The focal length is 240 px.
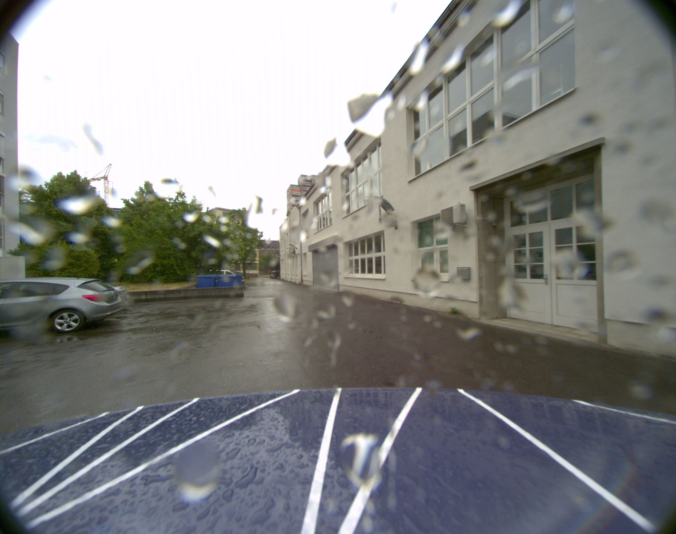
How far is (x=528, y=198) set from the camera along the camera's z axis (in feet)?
19.0

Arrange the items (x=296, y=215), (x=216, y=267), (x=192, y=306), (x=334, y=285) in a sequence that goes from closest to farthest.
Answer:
(x=192, y=306)
(x=334, y=285)
(x=216, y=267)
(x=296, y=215)

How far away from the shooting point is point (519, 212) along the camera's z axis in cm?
688

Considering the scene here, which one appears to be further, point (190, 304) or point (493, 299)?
point (190, 304)

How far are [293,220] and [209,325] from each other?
2336 centimetres

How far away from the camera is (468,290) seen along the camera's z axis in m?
6.52

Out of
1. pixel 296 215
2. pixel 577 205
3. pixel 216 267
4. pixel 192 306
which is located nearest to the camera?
pixel 577 205

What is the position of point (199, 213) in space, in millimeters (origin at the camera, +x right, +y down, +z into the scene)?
(-11850, -4703, 20048)

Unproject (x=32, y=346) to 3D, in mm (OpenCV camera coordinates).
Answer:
(-7471, 1872, 5775)

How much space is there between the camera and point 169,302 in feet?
38.6

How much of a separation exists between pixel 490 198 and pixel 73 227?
38.3 meters

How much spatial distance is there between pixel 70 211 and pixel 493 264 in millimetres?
40532

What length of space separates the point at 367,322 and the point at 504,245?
4.27 metres

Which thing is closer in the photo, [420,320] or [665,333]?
[665,333]

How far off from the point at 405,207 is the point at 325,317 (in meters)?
5.01

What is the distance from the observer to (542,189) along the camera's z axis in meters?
5.27

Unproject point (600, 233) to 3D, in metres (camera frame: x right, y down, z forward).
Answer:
(4.46, -0.61, 4.05)

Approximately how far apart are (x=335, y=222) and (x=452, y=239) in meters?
10.0

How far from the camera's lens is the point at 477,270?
6218 mm

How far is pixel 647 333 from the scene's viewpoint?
3568 mm

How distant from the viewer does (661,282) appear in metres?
3.45

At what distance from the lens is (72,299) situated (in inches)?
255

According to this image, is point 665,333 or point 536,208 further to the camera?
point 536,208
